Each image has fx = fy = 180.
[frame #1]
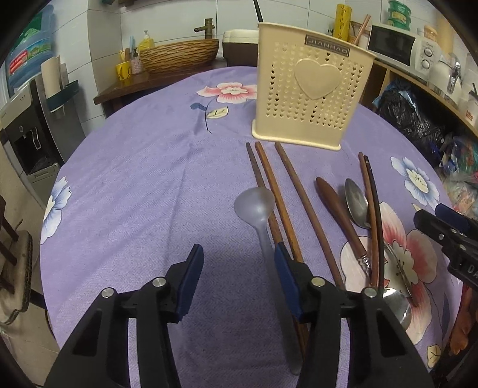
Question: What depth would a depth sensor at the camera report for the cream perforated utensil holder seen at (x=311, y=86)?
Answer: 16.7 cm

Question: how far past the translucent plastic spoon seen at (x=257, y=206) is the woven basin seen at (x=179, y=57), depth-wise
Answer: 38.2 cm

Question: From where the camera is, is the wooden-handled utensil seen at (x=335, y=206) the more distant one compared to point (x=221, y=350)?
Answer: yes

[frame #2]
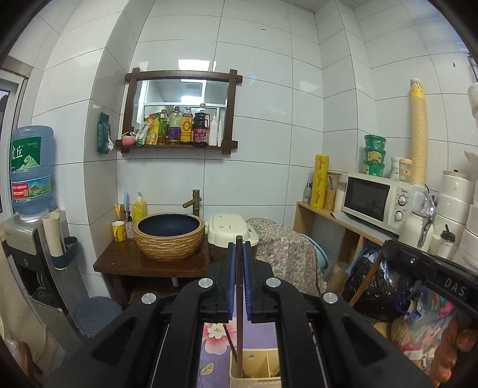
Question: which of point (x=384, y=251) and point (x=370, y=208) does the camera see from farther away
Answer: point (x=370, y=208)

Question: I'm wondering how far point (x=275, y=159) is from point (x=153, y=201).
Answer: 86.6 cm

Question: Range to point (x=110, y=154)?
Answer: 86.5 cm

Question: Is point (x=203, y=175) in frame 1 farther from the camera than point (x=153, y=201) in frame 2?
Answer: no

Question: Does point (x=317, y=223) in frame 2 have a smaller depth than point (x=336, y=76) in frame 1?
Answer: no

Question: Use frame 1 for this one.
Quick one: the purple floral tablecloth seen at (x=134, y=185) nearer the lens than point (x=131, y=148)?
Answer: yes

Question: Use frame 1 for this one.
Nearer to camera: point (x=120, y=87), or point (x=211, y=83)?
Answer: point (x=211, y=83)

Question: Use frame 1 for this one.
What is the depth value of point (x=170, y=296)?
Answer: 7.0 cm

